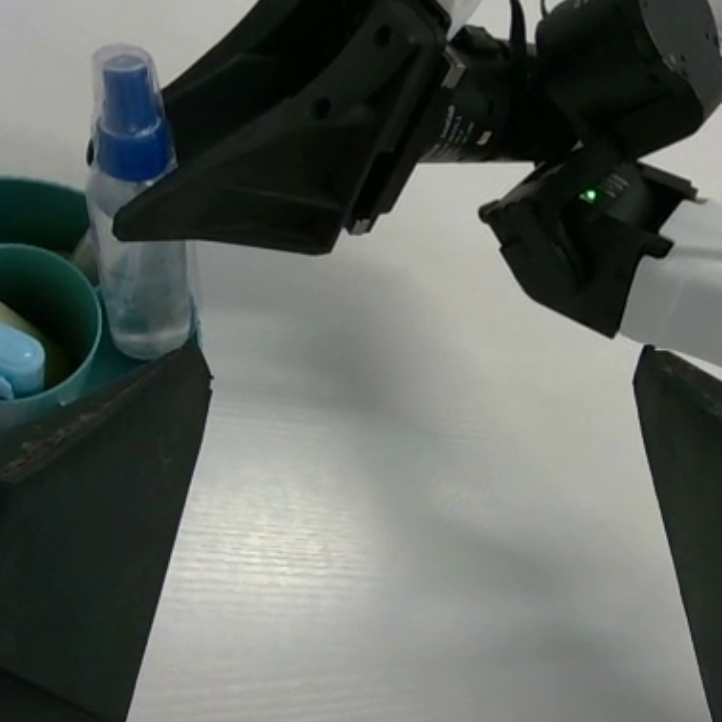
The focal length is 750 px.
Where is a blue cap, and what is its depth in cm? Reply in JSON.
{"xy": [133, 146], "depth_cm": 23.3}
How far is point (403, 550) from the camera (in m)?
0.43
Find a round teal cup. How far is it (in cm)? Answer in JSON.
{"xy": [31, 280], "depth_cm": 29.9}
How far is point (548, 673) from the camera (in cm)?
44.0
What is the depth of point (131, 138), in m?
0.23
